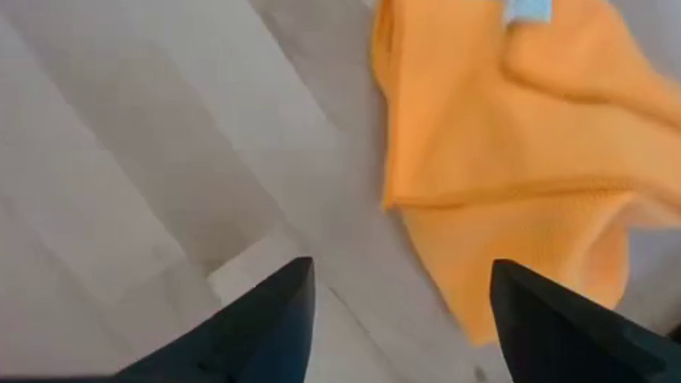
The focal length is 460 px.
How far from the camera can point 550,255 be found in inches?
7.25

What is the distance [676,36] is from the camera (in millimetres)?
252

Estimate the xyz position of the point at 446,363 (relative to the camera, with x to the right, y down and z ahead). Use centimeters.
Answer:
(5.7, 9.2, 24.4)

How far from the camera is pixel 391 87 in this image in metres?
0.219

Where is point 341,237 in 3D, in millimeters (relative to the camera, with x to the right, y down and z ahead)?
(1, 23, 234)

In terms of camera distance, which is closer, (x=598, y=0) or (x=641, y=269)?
(x=598, y=0)

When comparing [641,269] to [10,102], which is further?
[641,269]

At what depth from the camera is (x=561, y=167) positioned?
0.179m

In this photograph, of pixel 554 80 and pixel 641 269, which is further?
pixel 641 269

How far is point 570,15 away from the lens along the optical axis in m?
0.208

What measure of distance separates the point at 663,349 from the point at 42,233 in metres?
0.236

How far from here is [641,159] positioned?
176mm

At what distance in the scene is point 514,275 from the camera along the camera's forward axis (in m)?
0.092

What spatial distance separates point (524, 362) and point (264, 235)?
15.9cm

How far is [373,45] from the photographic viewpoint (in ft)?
0.749

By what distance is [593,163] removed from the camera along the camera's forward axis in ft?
0.576

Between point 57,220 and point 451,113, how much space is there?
0.185 meters

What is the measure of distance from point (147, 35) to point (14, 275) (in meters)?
0.123

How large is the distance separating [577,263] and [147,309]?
193 millimetres

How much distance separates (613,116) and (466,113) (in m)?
0.061

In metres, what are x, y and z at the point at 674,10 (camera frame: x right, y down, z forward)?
(0.189, -0.102, 0.251)
